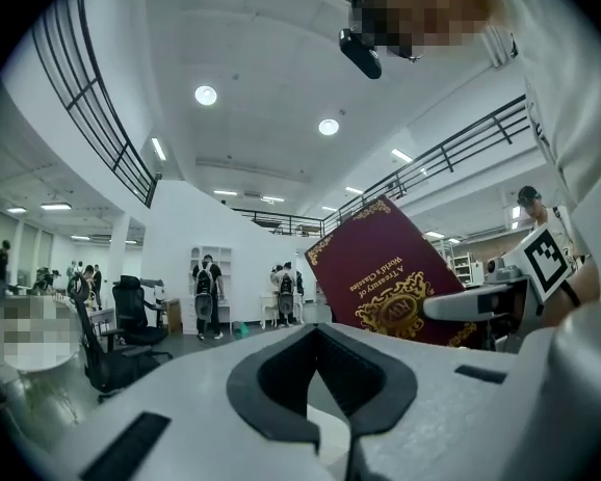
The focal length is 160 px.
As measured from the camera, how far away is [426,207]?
8.523ft

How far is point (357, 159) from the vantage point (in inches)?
220.17

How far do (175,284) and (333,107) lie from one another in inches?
240.57

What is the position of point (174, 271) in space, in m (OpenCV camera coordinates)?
(-2.830, 0.666, 2.978)

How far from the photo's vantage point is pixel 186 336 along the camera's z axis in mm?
2369

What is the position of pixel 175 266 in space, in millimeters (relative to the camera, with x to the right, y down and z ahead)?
(-2817, 554, 3011)

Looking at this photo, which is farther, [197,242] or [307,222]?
[307,222]

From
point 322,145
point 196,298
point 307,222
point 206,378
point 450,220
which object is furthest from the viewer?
point 307,222

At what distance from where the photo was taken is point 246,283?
362.5 centimetres

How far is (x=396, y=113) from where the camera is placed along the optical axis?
3.33m

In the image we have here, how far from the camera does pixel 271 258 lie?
4.12 meters

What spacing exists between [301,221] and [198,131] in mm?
5225

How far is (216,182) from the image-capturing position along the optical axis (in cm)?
724.7

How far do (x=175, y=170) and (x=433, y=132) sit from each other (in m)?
7.90

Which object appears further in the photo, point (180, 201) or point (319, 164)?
point (319, 164)

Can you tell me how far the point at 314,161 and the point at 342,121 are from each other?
2156mm

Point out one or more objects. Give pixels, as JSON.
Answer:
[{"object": "cover", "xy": [390, 278]}]

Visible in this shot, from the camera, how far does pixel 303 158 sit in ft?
19.63
